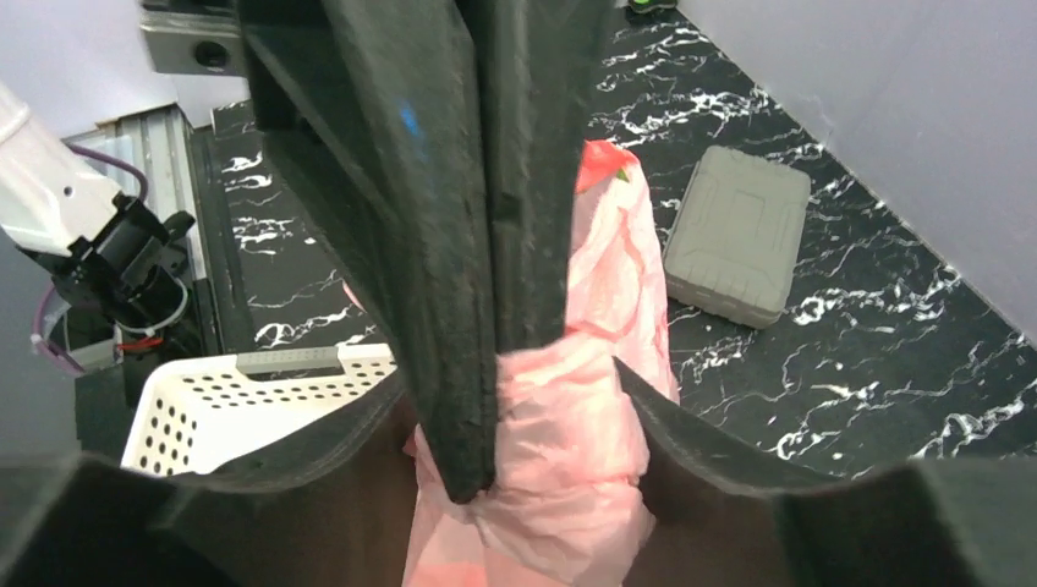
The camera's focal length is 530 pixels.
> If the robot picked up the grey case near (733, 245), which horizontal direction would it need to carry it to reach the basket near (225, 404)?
left
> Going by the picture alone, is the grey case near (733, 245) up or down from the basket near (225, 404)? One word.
up
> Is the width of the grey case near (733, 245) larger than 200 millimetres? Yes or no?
no
